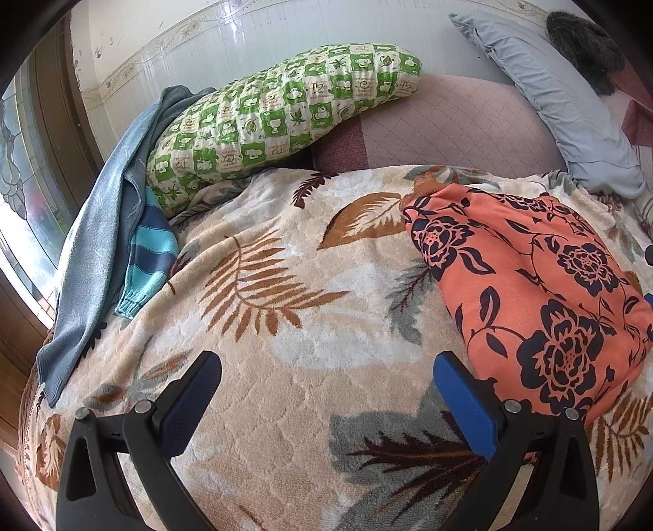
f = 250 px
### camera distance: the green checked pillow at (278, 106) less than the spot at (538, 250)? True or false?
False

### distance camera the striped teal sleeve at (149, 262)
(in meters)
Around 0.302 m

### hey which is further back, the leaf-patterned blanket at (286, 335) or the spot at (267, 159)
The spot at (267, 159)

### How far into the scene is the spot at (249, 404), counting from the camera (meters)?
Around 0.163 m

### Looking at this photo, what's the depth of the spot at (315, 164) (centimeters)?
Around 45.0 cm

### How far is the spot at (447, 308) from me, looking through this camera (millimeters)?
Around 183 mm

